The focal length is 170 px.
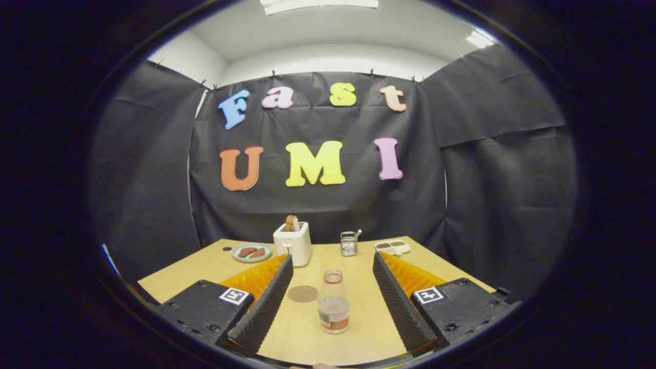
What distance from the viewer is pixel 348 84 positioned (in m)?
1.020

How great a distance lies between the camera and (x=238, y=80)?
1039 mm

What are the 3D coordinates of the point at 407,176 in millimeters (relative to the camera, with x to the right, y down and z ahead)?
(476, -104, 1001)

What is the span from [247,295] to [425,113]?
1420 mm

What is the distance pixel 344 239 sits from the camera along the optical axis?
724mm

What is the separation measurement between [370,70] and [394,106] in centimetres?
48.7

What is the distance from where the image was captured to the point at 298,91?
1.002m

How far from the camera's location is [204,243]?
0.918 meters

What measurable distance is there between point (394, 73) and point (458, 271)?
1.690m

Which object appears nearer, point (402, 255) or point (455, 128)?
point (402, 255)

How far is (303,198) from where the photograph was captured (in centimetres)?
95.1

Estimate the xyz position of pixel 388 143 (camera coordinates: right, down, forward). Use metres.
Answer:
(0.356, -0.343, 0.993)

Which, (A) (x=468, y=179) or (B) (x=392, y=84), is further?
(B) (x=392, y=84)

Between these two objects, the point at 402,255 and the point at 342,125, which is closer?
the point at 402,255

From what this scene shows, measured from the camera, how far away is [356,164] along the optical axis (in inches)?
38.59

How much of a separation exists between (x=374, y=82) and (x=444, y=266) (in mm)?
1444

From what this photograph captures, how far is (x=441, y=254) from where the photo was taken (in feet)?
3.309

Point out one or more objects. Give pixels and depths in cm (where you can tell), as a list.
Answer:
- bottle (333, 302)
- white toaster (293, 243): 59.3 cm
- small metal rack (349, 243): 71.6 cm
- pale wood bench (359, 338)
- round brown coaster (303, 293): 40.6 cm
- green plate (251, 252): 67.2 cm
